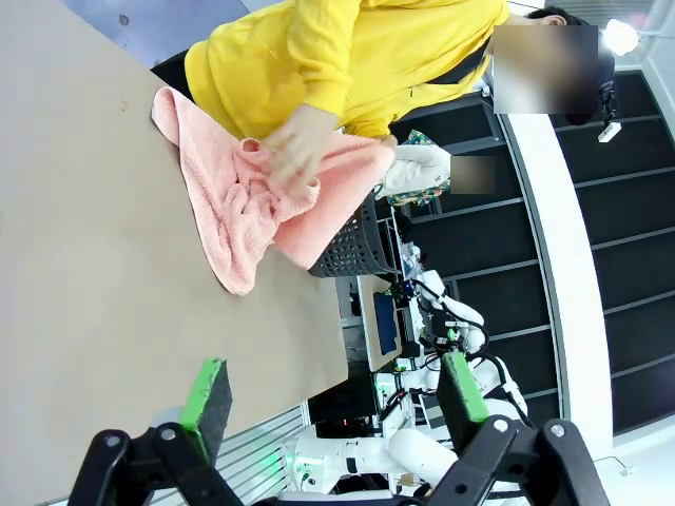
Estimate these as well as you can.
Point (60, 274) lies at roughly 34 centimetres from the camera.
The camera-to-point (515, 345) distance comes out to 365 centimetres.
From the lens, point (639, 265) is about 315 centimetres away.
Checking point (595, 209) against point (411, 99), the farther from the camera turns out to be point (595, 209).
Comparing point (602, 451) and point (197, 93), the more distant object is point (602, 451).
